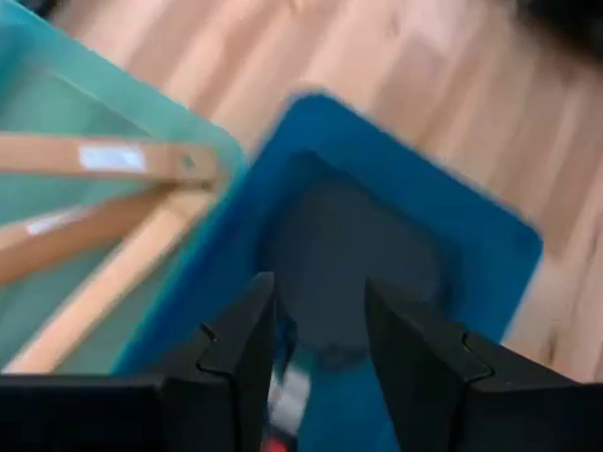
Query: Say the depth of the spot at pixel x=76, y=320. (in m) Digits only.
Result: 0.228
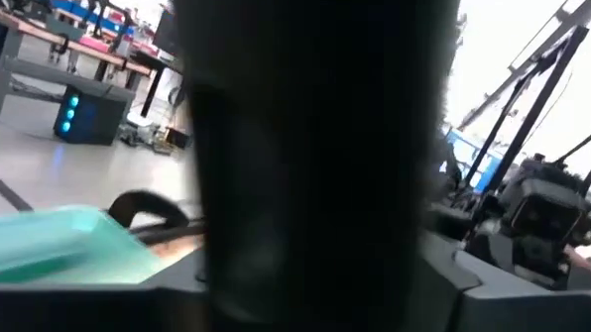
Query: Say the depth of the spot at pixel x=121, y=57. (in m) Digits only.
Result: 2.856
